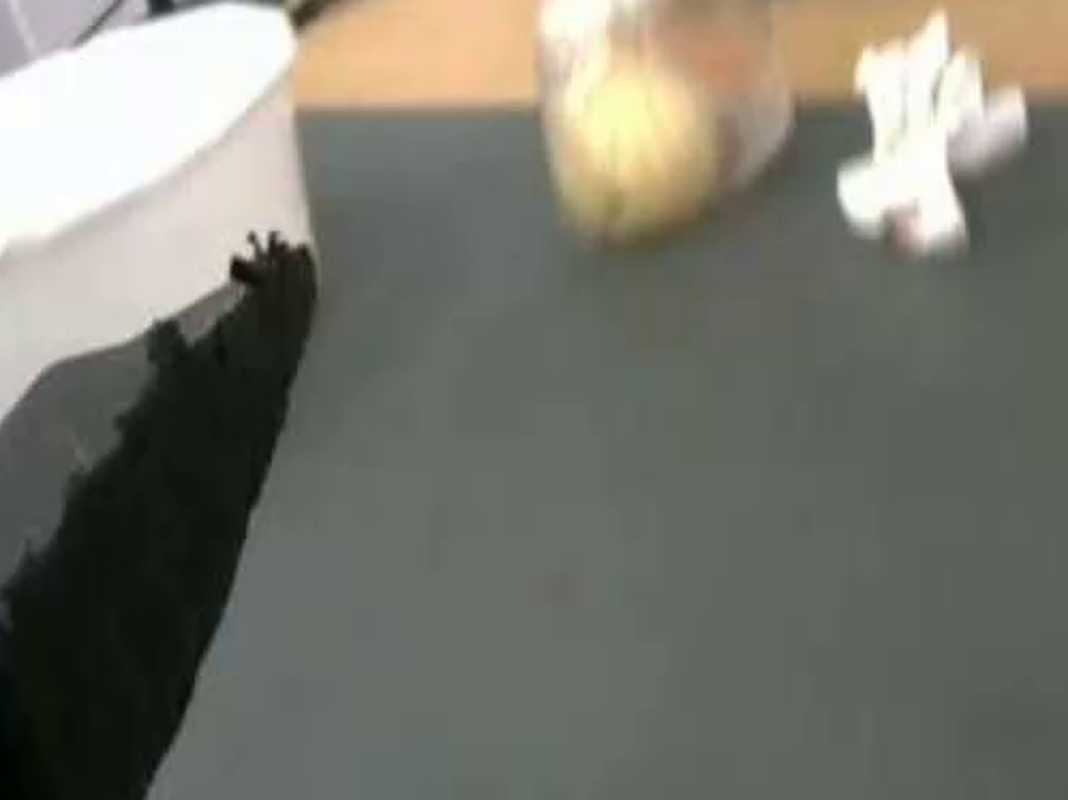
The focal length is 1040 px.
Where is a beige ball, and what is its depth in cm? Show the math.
Position in the image: (632, 129)
Edge pixels: (553, 168), (719, 123)
Size in the image = sqrt((719 - 553)**2 + (168 - 123)**2) = 172 px
Real size ~ 7.1 cm
Distance = focal length * real size / size in the image = 1040 * 7.1 / 172 = 42.9 cm
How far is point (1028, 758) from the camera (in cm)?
23.7
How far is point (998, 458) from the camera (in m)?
0.307
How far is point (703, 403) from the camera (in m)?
0.357
